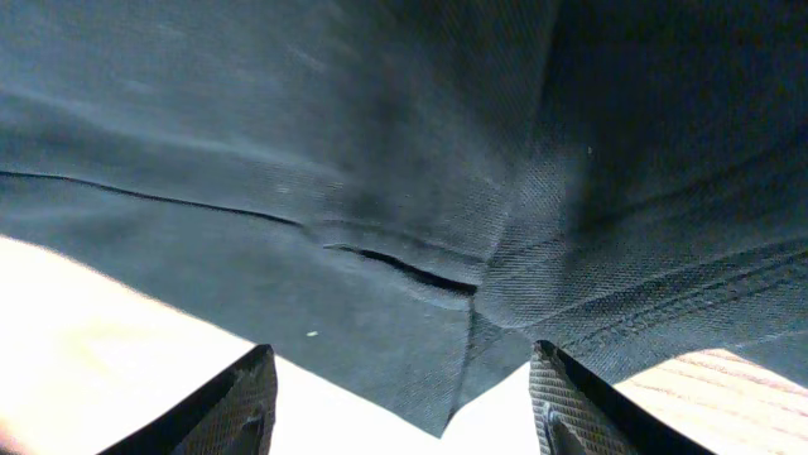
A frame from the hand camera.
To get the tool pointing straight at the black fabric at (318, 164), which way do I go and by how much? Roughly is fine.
Roughly 2 cm to the left and 4 cm up.
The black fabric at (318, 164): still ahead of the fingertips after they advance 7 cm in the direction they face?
No.
